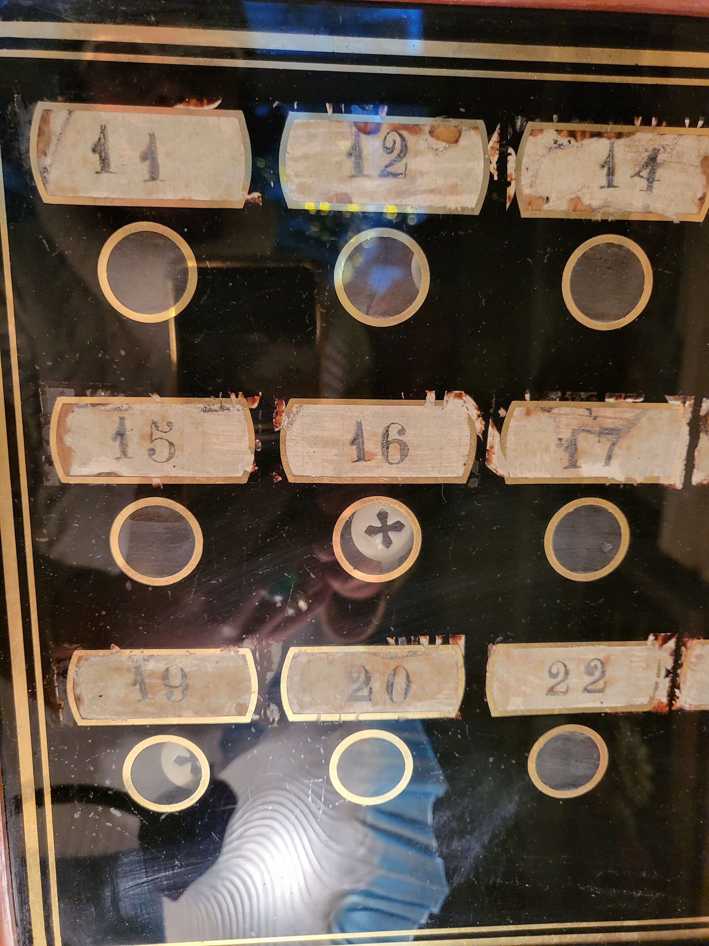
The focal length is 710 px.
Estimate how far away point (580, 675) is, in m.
0.208
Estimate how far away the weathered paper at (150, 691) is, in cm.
20.0
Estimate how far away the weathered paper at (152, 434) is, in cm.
18.9
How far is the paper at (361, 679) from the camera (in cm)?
20.7
